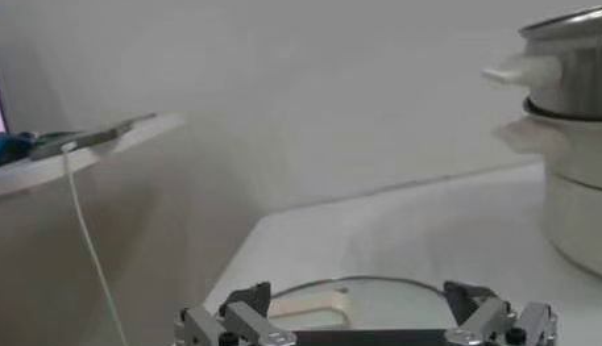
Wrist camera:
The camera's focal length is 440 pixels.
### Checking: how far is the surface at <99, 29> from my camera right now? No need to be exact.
76 cm

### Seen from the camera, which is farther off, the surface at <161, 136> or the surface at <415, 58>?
The surface at <161, 136>

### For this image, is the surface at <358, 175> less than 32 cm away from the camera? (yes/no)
No

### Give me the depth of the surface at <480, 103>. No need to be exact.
66 cm

